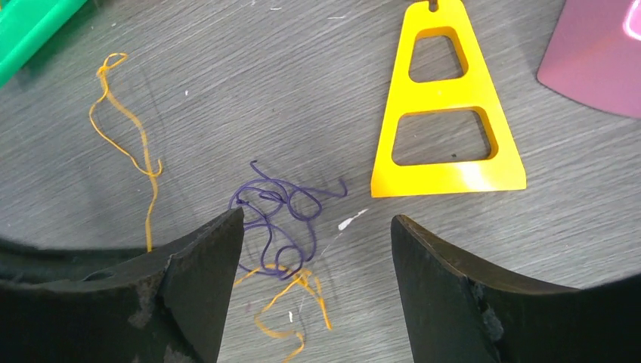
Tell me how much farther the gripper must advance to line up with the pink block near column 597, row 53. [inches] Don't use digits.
three inches
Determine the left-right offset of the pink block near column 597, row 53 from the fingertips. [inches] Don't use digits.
five inches to the right
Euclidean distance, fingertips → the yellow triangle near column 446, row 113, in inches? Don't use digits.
five inches
